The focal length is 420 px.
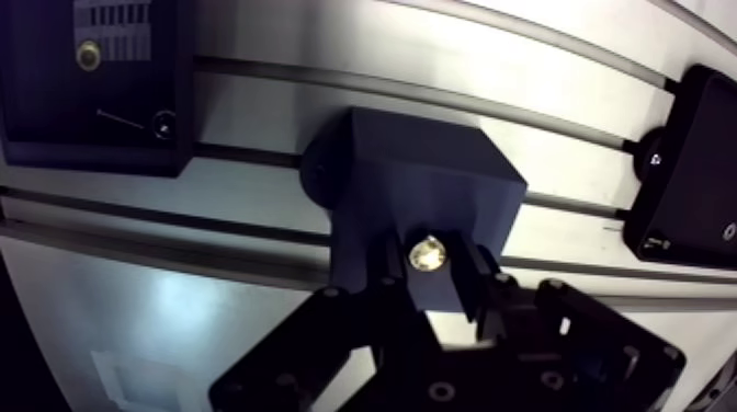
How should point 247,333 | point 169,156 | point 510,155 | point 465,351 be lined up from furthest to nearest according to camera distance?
point 247,333 > point 510,155 > point 169,156 > point 465,351

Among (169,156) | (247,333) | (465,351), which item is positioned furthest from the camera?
(247,333)

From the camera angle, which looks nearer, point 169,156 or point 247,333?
point 169,156

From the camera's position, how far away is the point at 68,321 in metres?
0.280

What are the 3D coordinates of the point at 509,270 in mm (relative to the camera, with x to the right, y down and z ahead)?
(110, 42, 279)

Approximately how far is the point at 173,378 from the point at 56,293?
0.122 meters

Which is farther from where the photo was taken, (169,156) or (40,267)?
(40,267)

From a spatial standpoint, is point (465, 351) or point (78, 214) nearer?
point (465, 351)

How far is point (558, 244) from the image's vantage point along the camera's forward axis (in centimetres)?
26.9

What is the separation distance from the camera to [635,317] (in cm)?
29.6

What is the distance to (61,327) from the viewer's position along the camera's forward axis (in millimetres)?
284

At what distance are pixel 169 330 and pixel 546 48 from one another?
0.312 metres

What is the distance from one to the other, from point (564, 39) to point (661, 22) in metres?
0.074

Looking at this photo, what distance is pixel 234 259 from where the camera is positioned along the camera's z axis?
268 millimetres

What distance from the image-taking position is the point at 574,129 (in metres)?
0.234

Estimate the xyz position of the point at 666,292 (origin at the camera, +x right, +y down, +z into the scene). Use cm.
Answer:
(28.9, 7.5, 30.3)

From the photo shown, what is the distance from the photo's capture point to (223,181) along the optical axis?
0.783 feet

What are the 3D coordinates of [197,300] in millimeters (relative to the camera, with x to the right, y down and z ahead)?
(-105, 61, 267)

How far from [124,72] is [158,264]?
0.125 meters

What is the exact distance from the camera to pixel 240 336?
0.936ft

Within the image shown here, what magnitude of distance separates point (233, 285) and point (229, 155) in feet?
0.277

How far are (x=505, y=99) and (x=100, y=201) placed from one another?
10.31 inches

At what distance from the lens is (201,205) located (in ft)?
0.807
